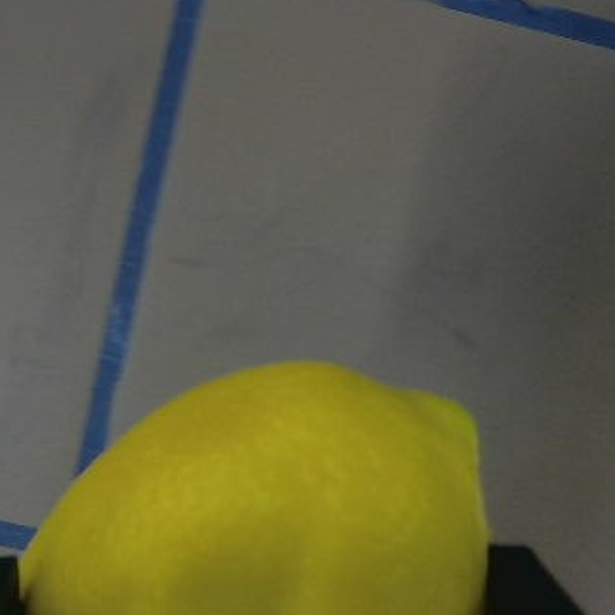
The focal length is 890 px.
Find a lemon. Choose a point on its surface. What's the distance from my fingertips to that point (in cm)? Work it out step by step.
Where the fingertips would meet: at (246, 583), depth ≈ 16.0 cm
Lemon: at (268, 558), depth ≈ 14.2 cm
Ahead = object depth − fingertip depth = 14.2 − 16.0 = -1.8 cm
Right of the fingertips ≈ 0.2 cm
Down from the fingertips ≈ -1.0 cm
Straight-line distance = √(ahead² + right² + down²) = √((-1.8)² + 0.2² + (-1.0)²) = 2.1 cm
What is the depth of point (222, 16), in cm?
32.9
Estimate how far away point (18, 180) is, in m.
0.333
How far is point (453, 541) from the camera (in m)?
0.147
